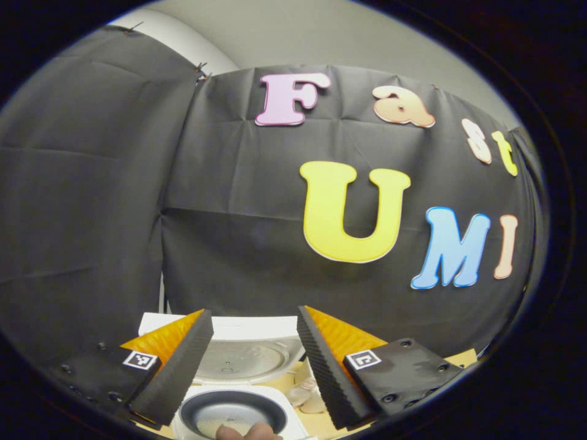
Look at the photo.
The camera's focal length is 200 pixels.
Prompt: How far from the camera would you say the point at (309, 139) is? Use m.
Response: 0.63 meters

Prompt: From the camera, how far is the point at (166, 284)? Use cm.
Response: 67 centimeters

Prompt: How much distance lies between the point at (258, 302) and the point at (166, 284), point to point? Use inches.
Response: 17 inches

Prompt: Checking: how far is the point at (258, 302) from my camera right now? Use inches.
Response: 24 inches

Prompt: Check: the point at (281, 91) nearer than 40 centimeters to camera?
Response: no

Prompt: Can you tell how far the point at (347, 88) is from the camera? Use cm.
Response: 62 centimeters

